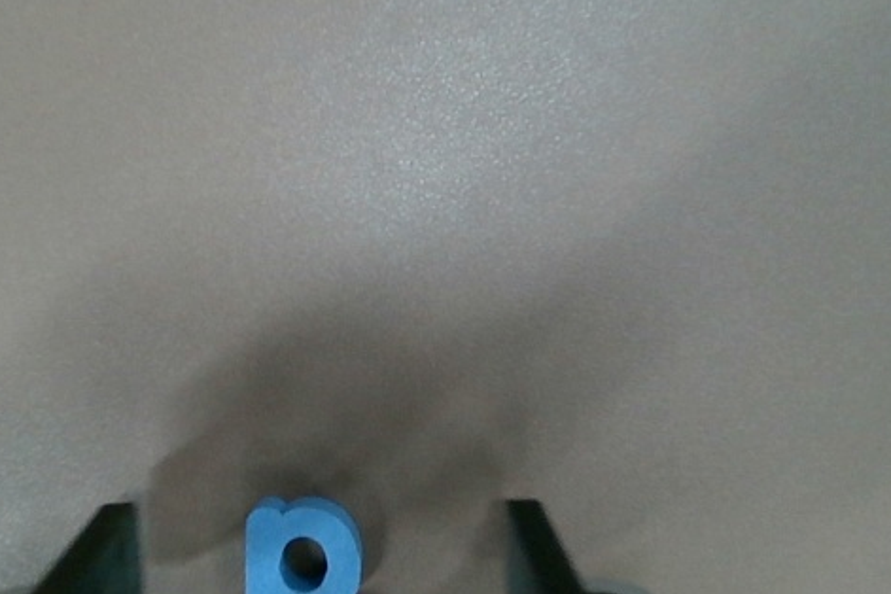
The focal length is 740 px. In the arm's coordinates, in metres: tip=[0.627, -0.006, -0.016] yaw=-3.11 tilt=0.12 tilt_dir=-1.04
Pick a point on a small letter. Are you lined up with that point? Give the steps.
Small letter: at (305, 579)
Spot straight below the gripper: (322, 522)
Offset right in the picture ≈ -0.003 m
Offset up in the picture ≈ -0.009 m
Picture right, in the arm's axes = (cos(yaw), sin(yaw)) = (cos(-3.11), sin(-3.11)) = (-1.000, -0.032)
Picture up, in the arm's axes = (-sin(yaw), cos(yaw)) = (0.032, -1.000)
Move = offset right × picture right + offset up × picture up = -0.003 × (-1.000, -0.032) + (-0.009) × (0.032, -1.000) = (0.003, 0.009) m
Target = tip + move = (0.627, -0.006) + (0.003, 0.009) = (0.630, 0.003) m
Distance to move = √(0.003² + 0.009²) = 0.009 m
Lined up (within 0.02 m)? 0.009 < 0.02, so yes
